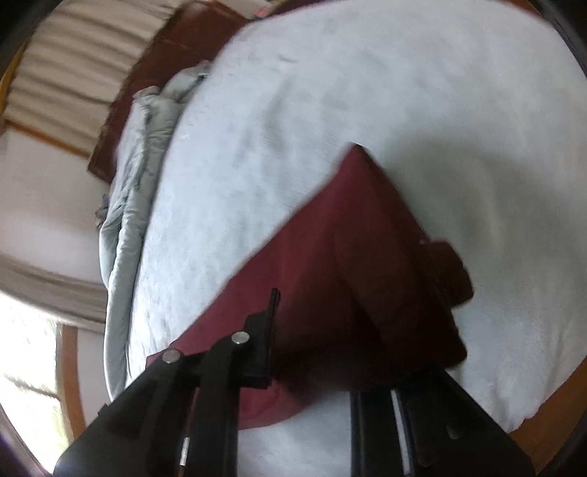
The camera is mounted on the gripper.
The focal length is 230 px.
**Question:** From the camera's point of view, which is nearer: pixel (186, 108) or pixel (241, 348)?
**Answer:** pixel (241, 348)

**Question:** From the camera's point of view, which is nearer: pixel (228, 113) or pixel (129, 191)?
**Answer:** pixel (228, 113)

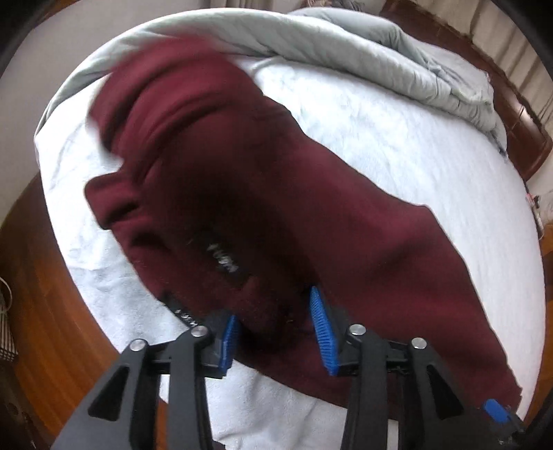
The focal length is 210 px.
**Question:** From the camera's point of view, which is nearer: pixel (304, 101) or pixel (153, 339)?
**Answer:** pixel (153, 339)

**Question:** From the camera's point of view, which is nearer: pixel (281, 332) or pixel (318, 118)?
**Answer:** pixel (281, 332)

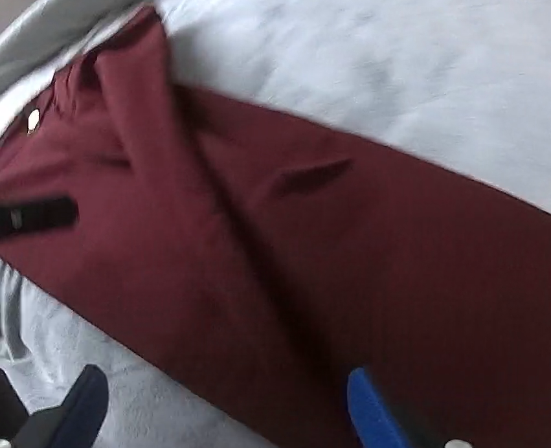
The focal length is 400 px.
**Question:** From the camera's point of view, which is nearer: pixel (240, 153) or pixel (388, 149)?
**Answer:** pixel (388, 149)

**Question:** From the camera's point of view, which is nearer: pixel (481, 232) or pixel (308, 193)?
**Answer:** pixel (481, 232)

